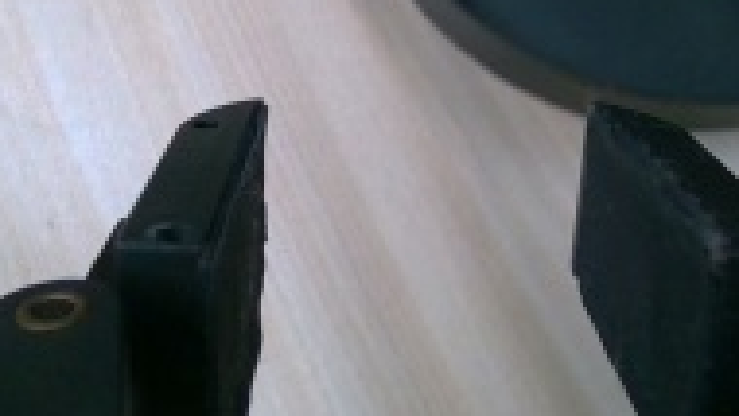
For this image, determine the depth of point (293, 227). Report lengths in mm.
approximately 196 millimeters
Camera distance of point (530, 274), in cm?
approximately 19.0 centimeters
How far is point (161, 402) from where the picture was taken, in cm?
approximately 7.6 centimeters
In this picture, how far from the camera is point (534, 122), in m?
approximately 0.193 meters
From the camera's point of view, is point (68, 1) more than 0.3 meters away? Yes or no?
no
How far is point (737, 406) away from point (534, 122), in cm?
approximately 12.3 centimeters
